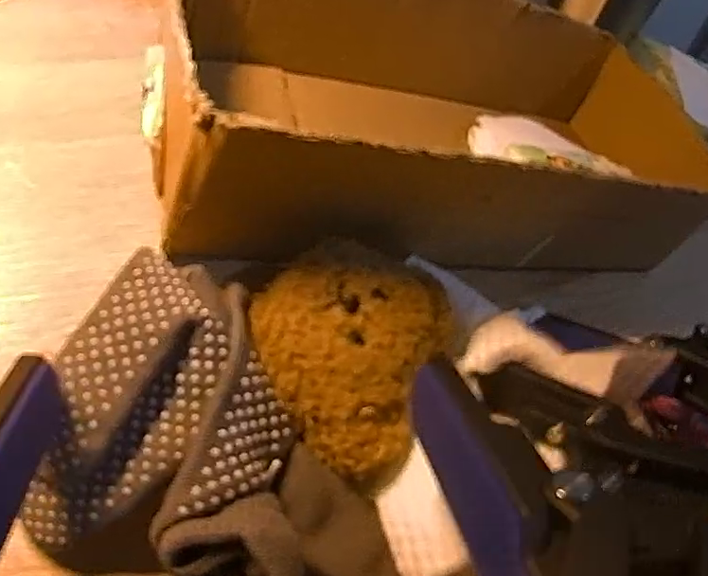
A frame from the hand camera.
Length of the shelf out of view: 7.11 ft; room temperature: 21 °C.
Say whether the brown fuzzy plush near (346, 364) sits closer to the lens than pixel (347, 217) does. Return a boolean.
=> True
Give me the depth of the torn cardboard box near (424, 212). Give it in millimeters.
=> Somewhere near 186 mm.
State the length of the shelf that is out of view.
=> The shelf is 7.11 ft long.
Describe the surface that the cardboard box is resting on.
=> It is resting on a light, wood-look surface.
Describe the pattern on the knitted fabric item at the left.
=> It is covered in rows of small pale dots.
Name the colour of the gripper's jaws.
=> Purple and black.
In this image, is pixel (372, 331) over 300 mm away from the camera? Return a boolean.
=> False
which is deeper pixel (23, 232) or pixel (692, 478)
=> Pixel (23, 232) lies farther out.
